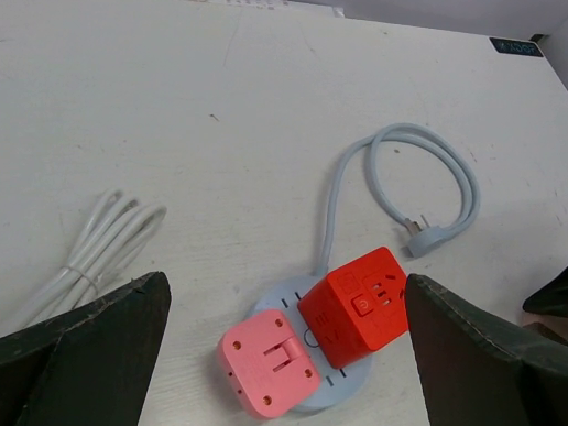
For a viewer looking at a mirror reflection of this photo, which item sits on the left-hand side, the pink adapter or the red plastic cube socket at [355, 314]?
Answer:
The red plastic cube socket
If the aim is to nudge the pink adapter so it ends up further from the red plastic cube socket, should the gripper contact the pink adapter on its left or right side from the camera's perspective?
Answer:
Right
